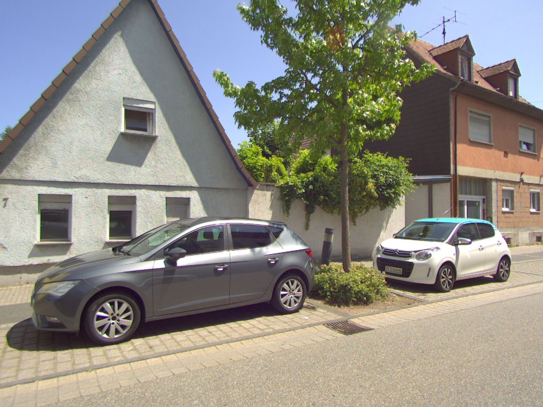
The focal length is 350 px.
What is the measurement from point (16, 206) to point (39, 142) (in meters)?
1.37

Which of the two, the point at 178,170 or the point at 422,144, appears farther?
the point at 422,144

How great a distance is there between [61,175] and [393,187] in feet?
32.4

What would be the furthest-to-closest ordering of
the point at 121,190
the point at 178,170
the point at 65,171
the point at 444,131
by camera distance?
the point at 444,131
the point at 178,170
the point at 121,190
the point at 65,171

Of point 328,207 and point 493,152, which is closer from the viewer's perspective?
point 328,207

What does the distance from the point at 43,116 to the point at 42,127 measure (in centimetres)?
21

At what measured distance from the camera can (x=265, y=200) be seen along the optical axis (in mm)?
10177

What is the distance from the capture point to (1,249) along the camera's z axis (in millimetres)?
6688

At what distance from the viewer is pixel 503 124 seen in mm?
18561

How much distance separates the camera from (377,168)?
39.1 ft

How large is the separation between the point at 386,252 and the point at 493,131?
1379 cm

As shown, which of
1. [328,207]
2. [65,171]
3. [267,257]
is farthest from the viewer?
[328,207]

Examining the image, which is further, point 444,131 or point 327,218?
point 444,131

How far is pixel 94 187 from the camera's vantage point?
770cm

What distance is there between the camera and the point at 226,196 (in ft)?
31.5

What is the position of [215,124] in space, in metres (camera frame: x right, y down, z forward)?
(-1.49, -2.01, 9.09)

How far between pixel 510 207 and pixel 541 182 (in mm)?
4214

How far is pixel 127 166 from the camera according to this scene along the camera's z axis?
8.06 m

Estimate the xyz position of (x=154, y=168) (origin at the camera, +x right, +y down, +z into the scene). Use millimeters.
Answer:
(-2921, -846, 8425)

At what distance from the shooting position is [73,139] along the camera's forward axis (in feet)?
24.4

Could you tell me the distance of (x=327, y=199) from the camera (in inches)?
437

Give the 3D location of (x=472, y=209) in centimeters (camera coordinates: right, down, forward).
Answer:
(1004, 30, 1813)

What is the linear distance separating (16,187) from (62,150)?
1.17 m
